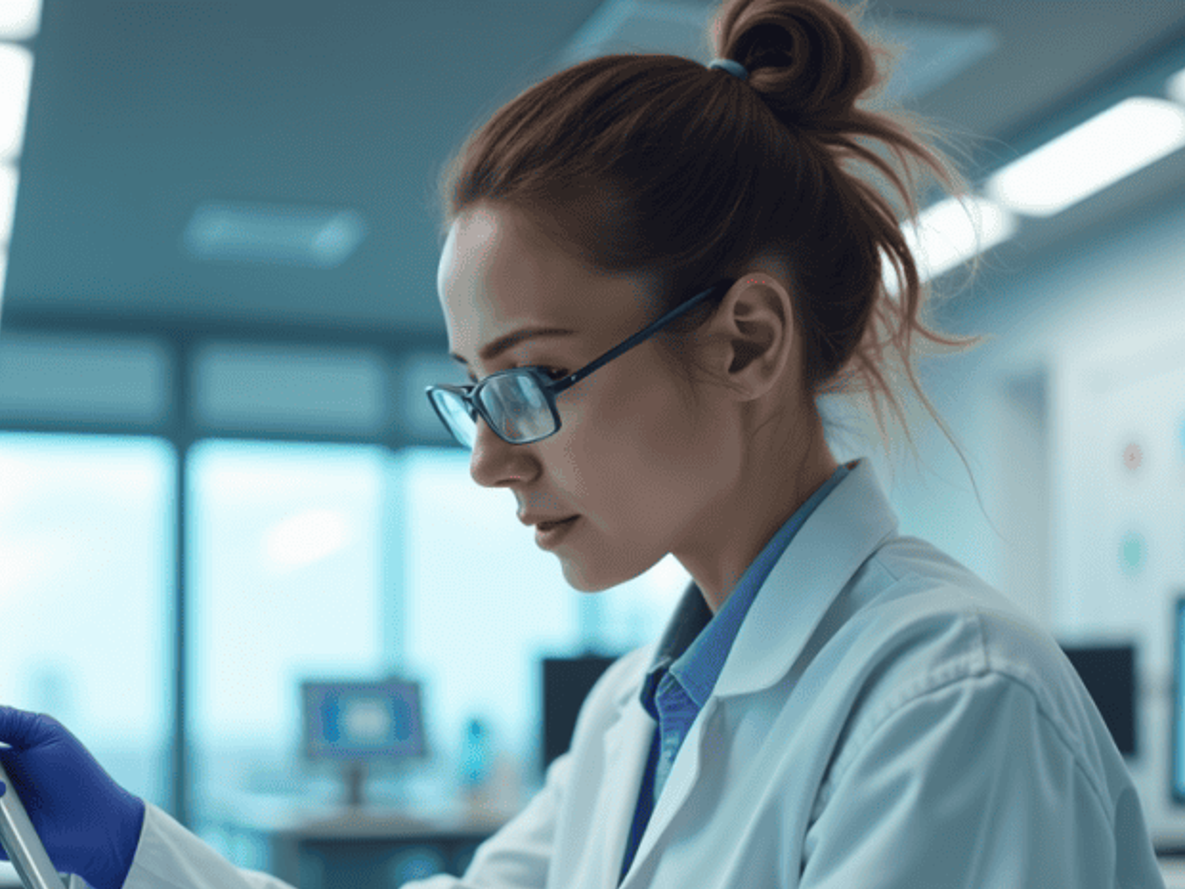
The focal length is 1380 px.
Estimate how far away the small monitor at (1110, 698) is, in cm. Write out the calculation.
Endpoints: (1068, 645), (1131, 758)
Real span: about 34.9 cm
Span in the image = sqrt((1131 - 1068)^2 + (758 - 645)^2) = 129 px
Distance = focal length * real span / span in the image = 1380 * 34.9 / 129 = 373.3 cm
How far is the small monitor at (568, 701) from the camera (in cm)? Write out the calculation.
Endpoints: (600, 654), (541, 765)
Real span: about 34.1 cm
Span in the image = sqrt((600 - 541)^2 + (765 - 654)^2) = 126 px
Distance = focal length * real span / span in the image = 1380 * 34.1 / 126 = 373.5 cm
